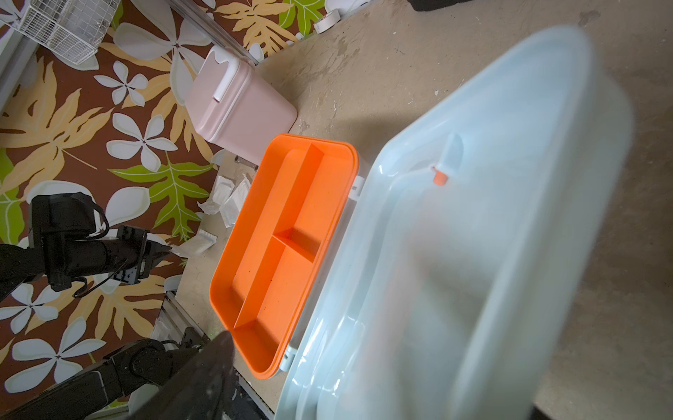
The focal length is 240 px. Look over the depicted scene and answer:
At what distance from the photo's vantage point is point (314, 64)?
21.63 inches

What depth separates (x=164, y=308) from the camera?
67.2 centimetres

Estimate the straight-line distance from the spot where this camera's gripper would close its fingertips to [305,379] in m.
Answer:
0.136

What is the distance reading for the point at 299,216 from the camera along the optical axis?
0.938 ft

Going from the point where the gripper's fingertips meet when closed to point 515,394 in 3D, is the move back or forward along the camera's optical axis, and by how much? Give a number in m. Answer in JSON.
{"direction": "back", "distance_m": 0.021}

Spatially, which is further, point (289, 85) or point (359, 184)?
point (289, 85)

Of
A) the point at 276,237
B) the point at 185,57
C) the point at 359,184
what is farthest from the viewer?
the point at 185,57

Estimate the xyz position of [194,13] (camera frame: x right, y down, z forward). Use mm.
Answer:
(-399, -521, 672)

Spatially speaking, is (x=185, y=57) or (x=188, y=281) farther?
(x=185, y=57)

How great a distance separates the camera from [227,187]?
64.1 centimetres

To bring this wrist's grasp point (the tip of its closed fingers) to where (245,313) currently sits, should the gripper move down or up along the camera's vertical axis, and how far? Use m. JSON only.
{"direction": "down", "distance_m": 0.066}

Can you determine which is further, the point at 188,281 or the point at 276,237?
the point at 188,281

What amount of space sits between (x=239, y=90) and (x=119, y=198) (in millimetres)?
450

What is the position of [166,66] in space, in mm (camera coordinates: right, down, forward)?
(-466, -369, 654)

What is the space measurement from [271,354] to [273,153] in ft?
0.768

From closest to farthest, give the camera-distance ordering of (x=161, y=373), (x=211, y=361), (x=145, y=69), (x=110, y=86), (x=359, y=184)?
(x=211, y=361)
(x=359, y=184)
(x=161, y=373)
(x=110, y=86)
(x=145, y=69)

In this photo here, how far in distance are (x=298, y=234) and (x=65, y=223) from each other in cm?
38.9

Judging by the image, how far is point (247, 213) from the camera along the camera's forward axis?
0.332m

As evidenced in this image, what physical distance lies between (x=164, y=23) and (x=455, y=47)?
75.3cm

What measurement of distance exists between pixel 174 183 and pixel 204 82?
33.1 centimetres

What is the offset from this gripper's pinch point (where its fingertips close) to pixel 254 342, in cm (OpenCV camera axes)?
(-8.9, 8.7, 16.5)

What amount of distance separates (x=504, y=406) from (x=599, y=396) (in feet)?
0.681

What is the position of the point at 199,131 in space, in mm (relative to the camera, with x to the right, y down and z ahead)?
(-253, -137, 443)

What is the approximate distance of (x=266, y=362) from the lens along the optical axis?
0.240 meters

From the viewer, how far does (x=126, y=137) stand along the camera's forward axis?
0.602 meters

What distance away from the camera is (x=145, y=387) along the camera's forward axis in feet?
1.274

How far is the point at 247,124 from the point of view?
47.1 cm
